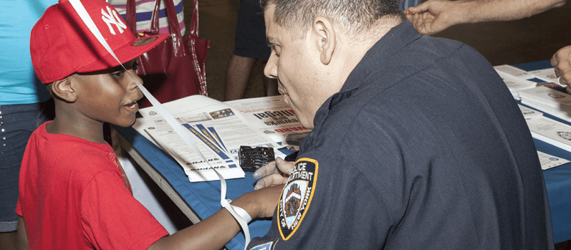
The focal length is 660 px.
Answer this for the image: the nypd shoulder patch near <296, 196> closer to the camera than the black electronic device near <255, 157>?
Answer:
Yep.
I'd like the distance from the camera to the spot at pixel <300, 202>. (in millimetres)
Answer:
930 millimetres.
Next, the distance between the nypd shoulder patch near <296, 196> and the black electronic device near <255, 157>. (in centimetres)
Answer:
49.3 centimetres.
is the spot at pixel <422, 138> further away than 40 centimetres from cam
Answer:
Yep.
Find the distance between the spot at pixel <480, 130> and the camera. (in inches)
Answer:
38.3 inches.
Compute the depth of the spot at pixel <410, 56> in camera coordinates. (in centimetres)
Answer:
101.8 centimetres.
